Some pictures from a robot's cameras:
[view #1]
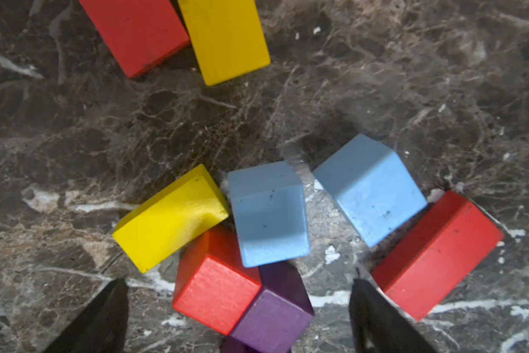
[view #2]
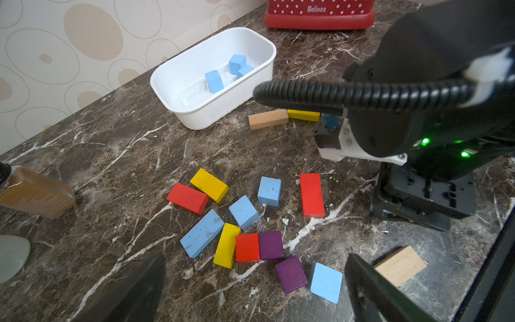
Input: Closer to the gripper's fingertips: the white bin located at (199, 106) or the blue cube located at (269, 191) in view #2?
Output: blue cube
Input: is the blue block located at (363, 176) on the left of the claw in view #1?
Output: No
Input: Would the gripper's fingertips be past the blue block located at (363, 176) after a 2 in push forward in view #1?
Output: Yes
